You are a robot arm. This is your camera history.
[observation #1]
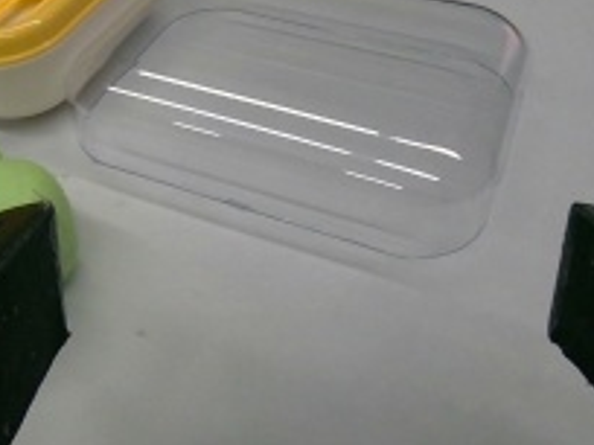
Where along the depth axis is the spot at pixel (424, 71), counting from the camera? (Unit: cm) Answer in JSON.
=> {"answer_cm": 22.4}
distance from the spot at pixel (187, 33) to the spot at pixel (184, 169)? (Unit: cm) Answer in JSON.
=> {"answer_cm": 7.3}
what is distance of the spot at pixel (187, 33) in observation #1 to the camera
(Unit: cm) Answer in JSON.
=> {"answer_cm": 23.7}
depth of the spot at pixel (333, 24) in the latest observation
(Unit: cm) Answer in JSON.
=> {"answer_cm": 24.2}
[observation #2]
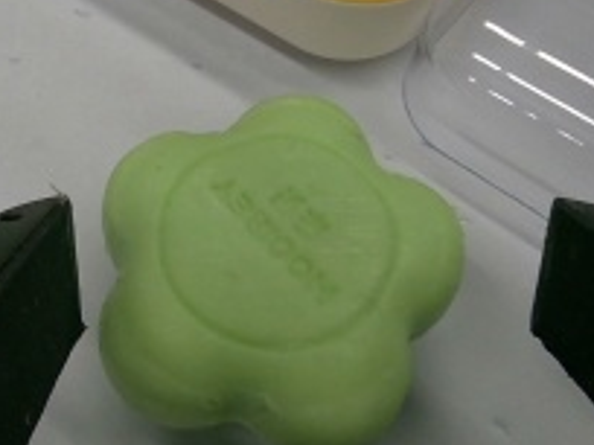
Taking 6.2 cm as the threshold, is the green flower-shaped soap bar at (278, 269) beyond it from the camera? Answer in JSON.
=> {"answer": true}
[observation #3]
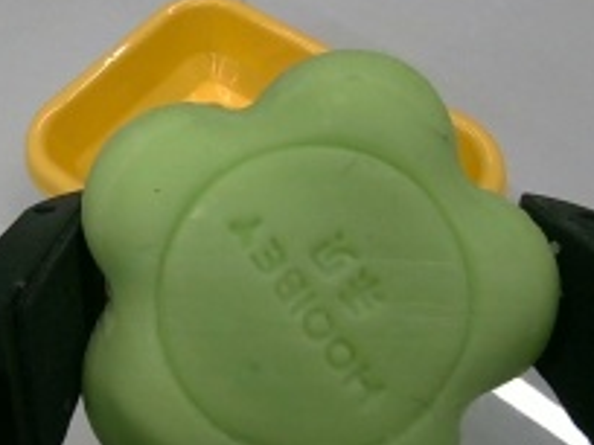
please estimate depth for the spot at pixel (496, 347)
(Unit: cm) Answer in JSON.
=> {"answer_cm": 7.7}
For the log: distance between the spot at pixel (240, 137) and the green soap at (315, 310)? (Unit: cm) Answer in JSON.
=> {"answer_cm": 2.2}
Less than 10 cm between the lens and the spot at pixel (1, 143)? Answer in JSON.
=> {"answer": false}
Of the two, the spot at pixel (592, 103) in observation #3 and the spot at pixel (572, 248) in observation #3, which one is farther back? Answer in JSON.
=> {"answer": "spot at pixel (592, 103) in observation #3"}
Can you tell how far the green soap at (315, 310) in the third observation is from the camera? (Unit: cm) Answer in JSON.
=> {"answer_cm": 7.3}
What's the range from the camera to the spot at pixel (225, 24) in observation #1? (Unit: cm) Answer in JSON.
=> {"answer_cm": 24.2}
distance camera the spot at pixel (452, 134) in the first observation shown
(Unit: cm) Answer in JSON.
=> {"answer_cm": 20.3}
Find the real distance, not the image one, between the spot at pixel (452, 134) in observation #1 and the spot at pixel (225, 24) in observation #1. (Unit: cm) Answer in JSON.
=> {"answer_cm": 9.9}
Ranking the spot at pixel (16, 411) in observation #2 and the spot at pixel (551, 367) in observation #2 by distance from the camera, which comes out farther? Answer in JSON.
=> {"answer": "spot at pixel (551, 367) in observation #2"}
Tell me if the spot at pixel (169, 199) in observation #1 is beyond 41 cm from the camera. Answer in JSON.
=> {"answer": false}
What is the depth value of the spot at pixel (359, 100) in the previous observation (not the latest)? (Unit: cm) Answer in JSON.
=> {"answer_cm": 16.0}
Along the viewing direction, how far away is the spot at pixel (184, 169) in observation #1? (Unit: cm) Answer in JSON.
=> {"answer_cm": 19.1}
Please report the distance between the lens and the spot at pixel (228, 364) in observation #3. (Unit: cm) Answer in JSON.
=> {"answer_cm": 7.3}
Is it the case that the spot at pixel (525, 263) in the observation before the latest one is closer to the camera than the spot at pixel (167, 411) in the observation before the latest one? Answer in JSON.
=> {"answer": false}
